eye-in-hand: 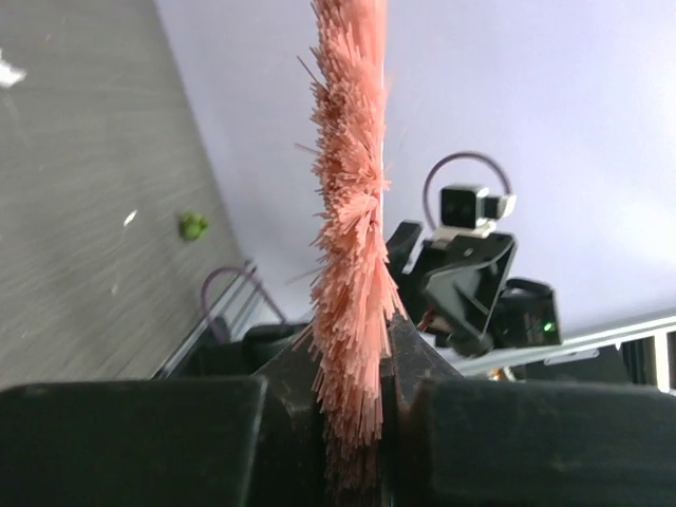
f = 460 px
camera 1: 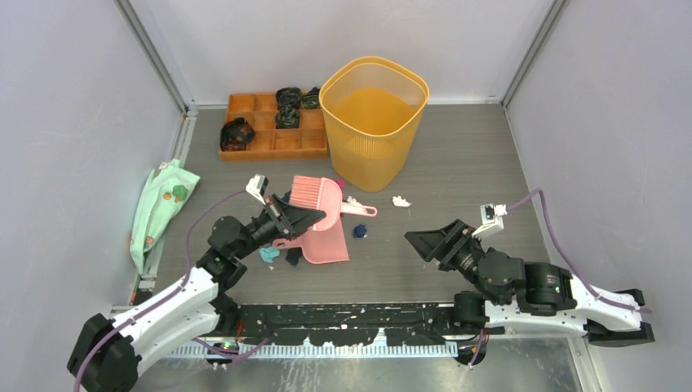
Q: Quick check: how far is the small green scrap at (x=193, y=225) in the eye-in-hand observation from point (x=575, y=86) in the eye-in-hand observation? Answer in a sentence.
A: They're about 62.3cm apart.
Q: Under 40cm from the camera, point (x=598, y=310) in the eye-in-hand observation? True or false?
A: false
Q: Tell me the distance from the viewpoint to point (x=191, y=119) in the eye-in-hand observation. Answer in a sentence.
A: I'd estimate 71.9cm.
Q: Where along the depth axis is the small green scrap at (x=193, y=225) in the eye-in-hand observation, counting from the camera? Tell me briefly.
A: 59.6cm or so.
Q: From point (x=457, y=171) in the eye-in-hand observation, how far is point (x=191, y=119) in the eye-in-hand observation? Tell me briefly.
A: Roughly 43.4cm in a straight line.
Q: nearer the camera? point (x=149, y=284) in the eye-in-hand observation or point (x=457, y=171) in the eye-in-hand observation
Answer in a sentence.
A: The nearer one is point (x=149, y=284) in the eye-in-hand observation.
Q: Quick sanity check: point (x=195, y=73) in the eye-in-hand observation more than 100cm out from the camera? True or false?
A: false
